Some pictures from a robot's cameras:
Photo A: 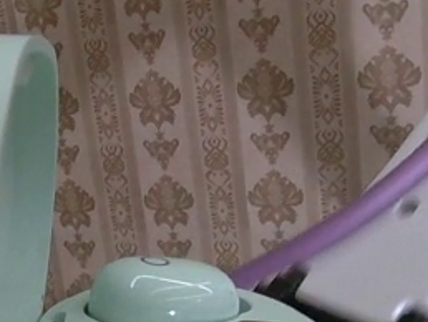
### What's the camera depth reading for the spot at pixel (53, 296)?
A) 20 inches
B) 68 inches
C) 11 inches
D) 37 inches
D) 37 inches

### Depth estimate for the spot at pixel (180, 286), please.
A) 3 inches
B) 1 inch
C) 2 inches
A) 3 inches

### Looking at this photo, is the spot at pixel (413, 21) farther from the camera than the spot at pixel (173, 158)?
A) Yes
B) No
B) No

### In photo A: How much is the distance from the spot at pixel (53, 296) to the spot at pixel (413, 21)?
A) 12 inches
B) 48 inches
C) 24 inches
C) 24 inches

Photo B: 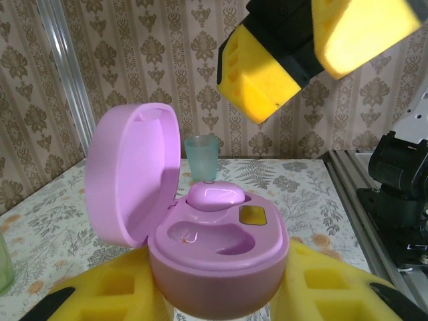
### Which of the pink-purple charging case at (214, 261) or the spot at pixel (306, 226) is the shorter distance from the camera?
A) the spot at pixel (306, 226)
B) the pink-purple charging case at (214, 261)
B) the pink-purple charging case at (214, 261)

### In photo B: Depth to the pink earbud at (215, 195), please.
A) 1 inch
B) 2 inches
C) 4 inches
C) 4 inches

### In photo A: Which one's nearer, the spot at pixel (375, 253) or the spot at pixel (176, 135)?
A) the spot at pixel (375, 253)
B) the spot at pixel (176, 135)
A) the spot at pixel (375, 253)

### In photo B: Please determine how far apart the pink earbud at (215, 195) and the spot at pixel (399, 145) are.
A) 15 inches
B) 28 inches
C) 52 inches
A) 15 inches

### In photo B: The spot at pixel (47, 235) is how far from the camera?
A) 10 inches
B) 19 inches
B) 19 inches

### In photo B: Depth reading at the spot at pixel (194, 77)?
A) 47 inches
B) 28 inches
B) 28 inches

